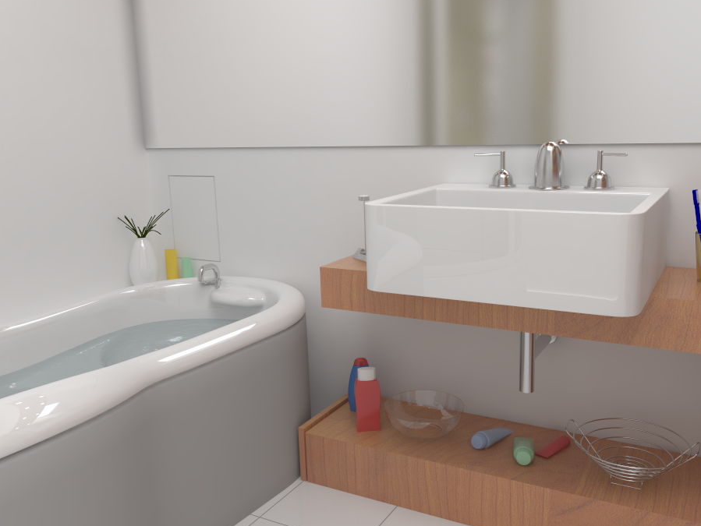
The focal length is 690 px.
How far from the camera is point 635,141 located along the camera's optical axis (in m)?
1.86

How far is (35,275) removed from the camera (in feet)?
7.85

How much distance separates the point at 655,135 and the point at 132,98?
1.90 m

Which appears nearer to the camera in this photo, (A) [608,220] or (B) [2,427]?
(B) [2,427]

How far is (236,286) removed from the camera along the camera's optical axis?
8.30ft

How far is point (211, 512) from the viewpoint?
1905mm

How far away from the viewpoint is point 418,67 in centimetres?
213

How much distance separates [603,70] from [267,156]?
1.18 meters

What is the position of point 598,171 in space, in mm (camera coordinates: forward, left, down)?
(1848, -667, -245)

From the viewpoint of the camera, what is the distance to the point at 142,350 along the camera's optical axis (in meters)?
2.20

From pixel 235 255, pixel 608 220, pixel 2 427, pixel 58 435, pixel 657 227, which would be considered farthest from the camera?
pixel 235 255

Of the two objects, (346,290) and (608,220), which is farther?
(346,290)

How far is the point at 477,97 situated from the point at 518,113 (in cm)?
13

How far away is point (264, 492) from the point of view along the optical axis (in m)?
2.09

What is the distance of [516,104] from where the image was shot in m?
2.00

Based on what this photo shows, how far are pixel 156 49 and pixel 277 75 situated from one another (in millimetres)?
575

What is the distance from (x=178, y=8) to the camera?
2550 millimetres

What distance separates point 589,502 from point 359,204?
3.77 ft

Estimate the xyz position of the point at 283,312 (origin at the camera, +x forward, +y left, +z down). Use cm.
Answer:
(213, 21, 15)

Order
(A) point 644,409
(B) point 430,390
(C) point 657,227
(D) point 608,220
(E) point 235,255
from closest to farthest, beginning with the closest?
(D) point 608,220 < (C) point 657,227 < (A) point 644,409 < (B) point 430,390 < (E) point 235,255

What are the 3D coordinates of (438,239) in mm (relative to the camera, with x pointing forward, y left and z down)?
(1615, -206, -55)

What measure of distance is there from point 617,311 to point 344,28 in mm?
1301

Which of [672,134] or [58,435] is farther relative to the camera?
[672,134]
